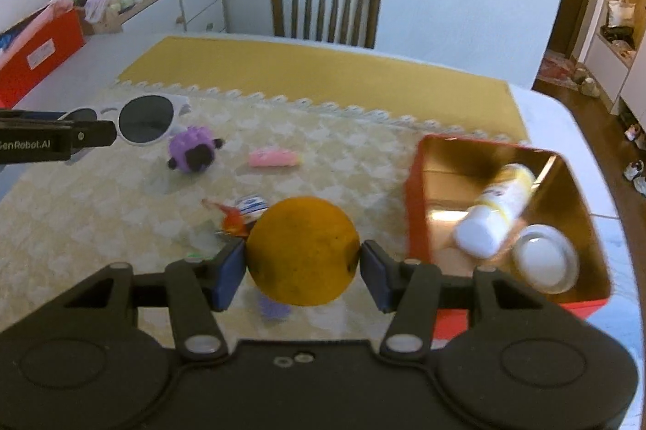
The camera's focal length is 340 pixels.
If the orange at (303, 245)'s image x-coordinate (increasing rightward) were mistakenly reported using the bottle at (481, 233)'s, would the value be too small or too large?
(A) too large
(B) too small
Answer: A
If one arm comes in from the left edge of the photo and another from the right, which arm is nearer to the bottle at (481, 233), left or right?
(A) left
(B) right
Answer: B
